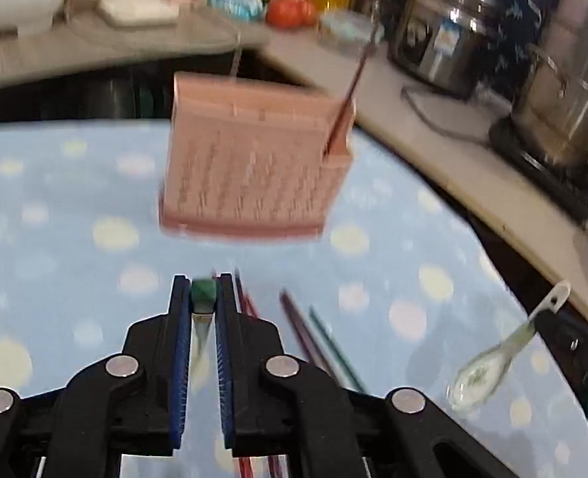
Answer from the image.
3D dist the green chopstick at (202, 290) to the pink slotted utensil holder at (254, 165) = 0.266 m
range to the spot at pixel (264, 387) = 0.078 m
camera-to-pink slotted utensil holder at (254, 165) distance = 0.376 m
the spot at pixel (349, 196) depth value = 0.551 m
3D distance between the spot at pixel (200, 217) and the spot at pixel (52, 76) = 0.331 m
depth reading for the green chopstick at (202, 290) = 0.123 m
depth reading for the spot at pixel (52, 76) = 0.477 m
